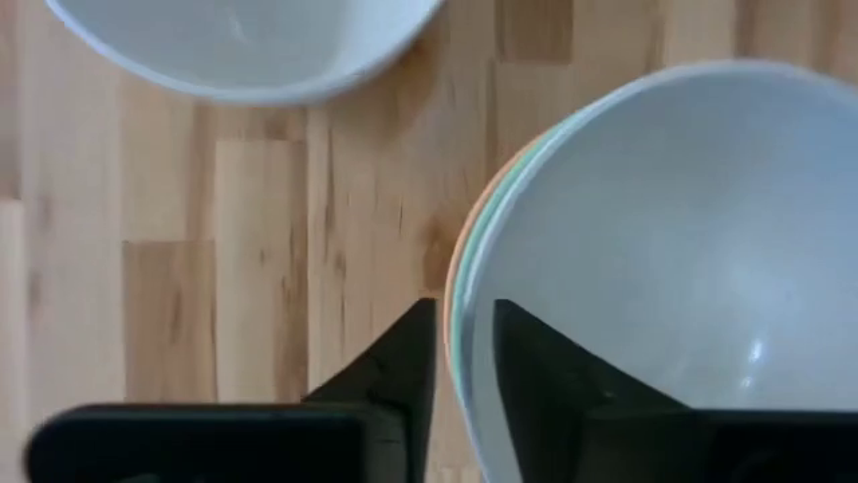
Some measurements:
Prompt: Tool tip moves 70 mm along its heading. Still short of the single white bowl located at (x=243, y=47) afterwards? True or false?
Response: True.

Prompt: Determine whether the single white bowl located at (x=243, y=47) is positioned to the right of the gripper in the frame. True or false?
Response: False.

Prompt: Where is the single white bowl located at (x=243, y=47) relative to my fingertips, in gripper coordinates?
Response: Left 101 mm, then up 74 mm, then forward 130 mm.

